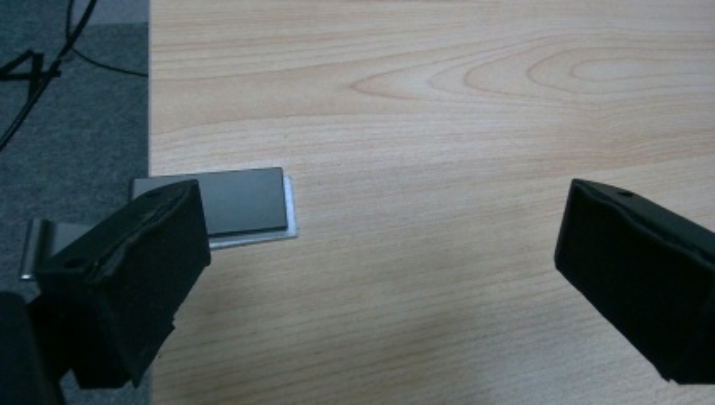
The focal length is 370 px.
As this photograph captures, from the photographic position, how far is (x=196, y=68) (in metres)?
0.130

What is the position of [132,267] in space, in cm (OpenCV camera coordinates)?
(-3.7, 1.1, 6.1)

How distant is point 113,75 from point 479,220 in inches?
41.99

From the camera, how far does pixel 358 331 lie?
0.102m

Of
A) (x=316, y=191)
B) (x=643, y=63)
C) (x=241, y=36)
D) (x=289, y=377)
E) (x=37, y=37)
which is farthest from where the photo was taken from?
(x=37, y=37)

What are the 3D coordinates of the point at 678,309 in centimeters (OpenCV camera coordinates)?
(5.4, 1.8, 6.1)

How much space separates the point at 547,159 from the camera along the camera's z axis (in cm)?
13.7

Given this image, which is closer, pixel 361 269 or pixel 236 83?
pixel 361 269

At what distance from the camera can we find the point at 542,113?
0.478 ft

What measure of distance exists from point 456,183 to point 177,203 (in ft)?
0.290

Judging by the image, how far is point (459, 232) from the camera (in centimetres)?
11.9

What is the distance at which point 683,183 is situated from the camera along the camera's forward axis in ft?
0.466

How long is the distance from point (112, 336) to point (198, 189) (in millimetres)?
35

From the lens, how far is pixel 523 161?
0.135 m

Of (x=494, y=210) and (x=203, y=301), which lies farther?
(x=494, y=210)

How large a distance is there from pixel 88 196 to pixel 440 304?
90.0 cm

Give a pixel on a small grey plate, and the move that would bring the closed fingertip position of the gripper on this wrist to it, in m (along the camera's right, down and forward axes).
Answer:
(245, 201), offset (-0.044, -0.007, -0.003)

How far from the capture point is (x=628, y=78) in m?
0.162
